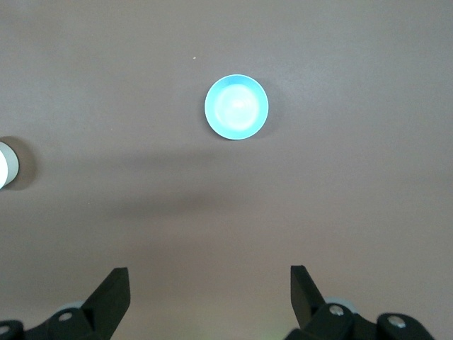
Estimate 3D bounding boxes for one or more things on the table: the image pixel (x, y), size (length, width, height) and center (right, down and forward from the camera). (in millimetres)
light blue bowl: [236, 105]; [121, 120, 16]; [20, -124, 546] mm

